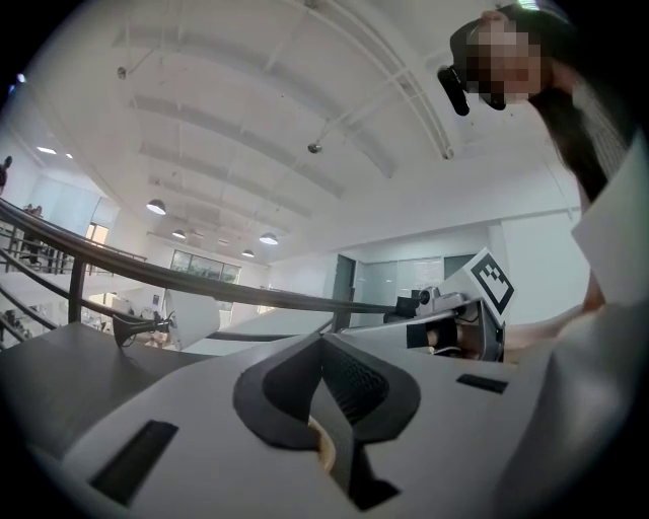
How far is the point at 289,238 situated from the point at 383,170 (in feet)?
12.348

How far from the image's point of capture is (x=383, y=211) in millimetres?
2724

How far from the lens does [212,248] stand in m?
5.167

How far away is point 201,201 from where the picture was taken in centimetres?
370.3

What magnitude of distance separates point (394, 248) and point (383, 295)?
151.3cm

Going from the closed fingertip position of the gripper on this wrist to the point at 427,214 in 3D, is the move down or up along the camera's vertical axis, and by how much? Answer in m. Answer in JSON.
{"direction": "up", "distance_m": 0.760}

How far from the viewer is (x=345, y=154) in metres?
2.554

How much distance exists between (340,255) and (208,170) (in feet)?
13.826

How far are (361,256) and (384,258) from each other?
2.280 ft

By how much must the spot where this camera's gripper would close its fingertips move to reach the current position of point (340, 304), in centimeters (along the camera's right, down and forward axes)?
(9.9, 23.0, 81.6)

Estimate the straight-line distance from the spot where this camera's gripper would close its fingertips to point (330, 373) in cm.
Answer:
3.2

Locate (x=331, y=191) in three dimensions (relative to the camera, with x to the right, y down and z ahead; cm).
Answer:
(19.2, -162.4, 345.3)

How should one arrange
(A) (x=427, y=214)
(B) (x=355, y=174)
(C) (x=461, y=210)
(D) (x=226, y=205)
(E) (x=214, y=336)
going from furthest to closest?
(D) (x=226, y=205), (B) (x=355, y=174), (A) (x=427, y=214), (C) (x=461, y=210), (E) (x=214, y=336)

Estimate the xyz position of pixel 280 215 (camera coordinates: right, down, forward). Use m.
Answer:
(-1.332, -1.374, 4.591)

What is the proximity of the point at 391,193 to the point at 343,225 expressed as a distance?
128.5 cm

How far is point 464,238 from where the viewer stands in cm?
239.4

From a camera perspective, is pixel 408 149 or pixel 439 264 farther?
pixel 439 264

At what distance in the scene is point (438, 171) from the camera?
198.4 cm

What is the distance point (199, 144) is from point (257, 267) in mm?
4515

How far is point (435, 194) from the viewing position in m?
2.006

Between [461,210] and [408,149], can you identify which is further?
[408,149]

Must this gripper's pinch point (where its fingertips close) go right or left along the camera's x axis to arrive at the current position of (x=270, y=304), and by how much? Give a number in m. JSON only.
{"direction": "left", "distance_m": 0.251}

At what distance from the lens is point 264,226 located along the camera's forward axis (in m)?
5.083

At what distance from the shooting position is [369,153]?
2.285m

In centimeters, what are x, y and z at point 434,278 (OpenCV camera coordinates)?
(281.4, 48.2, 335.2)

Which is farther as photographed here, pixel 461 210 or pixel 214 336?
pixel 461 210

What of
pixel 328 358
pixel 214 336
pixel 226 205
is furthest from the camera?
pixel 226 205
